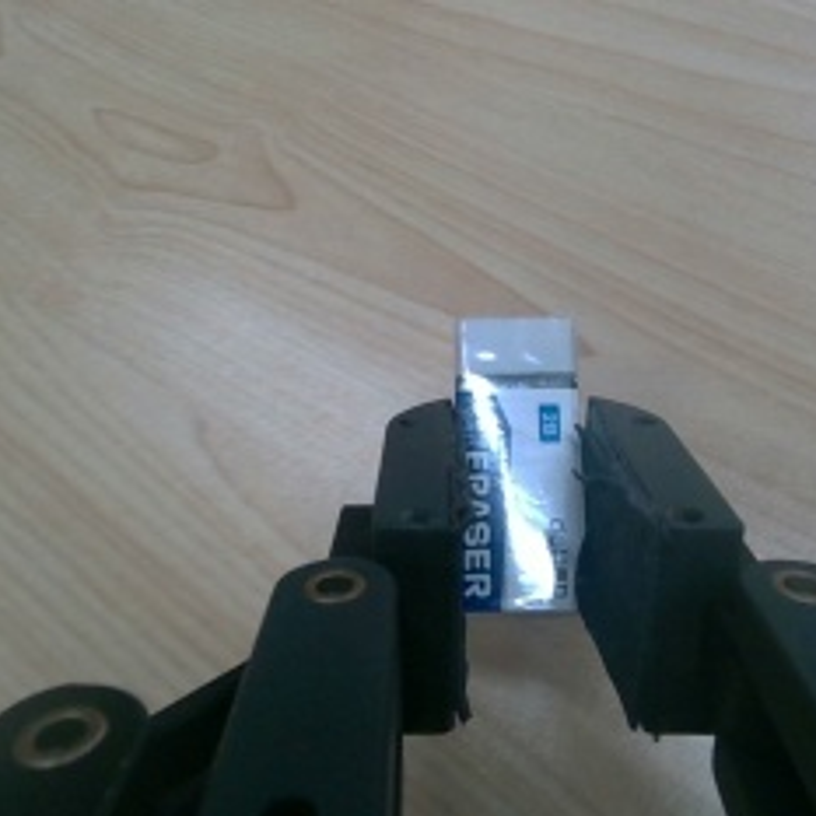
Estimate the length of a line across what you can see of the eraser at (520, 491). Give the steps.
Real size: about 3.5 cm
Edges: (515, 322), (525, 612)
Size in the image = sqrt((525 - 515)^2 + (612 - 322)^2) = 290 px
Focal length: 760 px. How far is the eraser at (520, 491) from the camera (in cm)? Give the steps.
Depth = focal length * real size / size in the image = 760 * 3.5 / 290 = 9.2 cm
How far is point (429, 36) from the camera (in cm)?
18.2
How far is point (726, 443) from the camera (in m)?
0.133
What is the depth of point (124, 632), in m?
0.129
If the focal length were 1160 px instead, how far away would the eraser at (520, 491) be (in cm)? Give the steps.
Depth = focal length * real size / size in the image = 1160 * 3.5 / 290 = 14.0 cm
